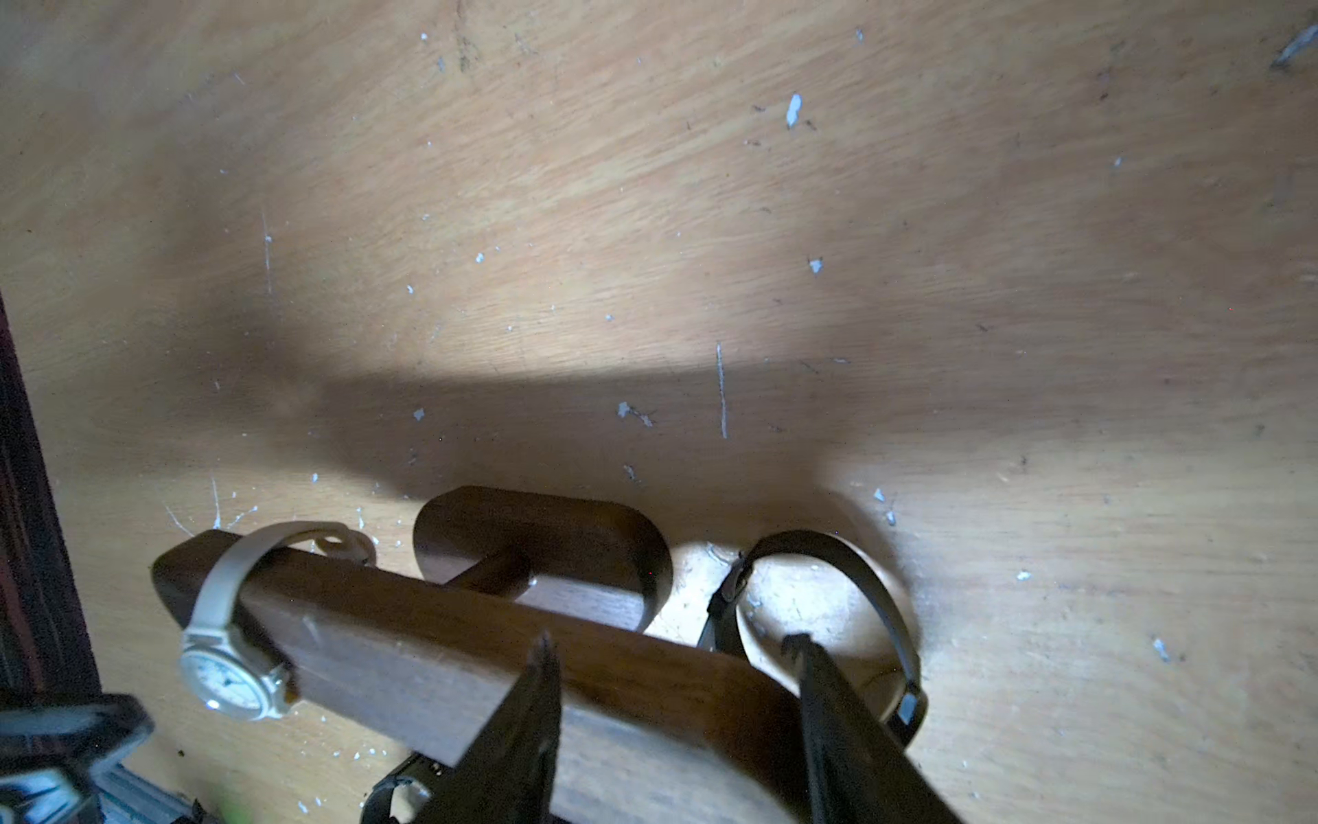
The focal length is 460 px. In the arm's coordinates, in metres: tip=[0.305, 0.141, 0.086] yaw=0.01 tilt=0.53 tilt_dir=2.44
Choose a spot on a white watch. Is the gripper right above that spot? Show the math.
White watch: pixel (235, 676)
Where the gripper would land: (670, 671)
Gap right in the picture ≈ -0.142 m
Gap up in the picture ≈ -0.035 m
Picture right, in the arm's axes = (cos(yaw), sin(yaw)) = (cos(0.01), sin(0.01)) = (1.000, 0.010)
Picture up, in the arm's axes = (-sin(yaw), cos(yaw)) = (-0.010, 1.000)
Move = gap right · picture right + gap up · picture up = -0.142 · (1.000, 0.010) + (-0.035) · (-0.010, 1.000) = (-0.142, -0.036) m
Goal = tip + move = (0.305, 0.141) + (-0.142, -0.036) = (0.163, 0.105) m
Distance to move = √((-0.142)² + (-0.036)²) = 0.146 m
Lined up (within 0.02 m)? 0.146 ≥ 0.02, so no
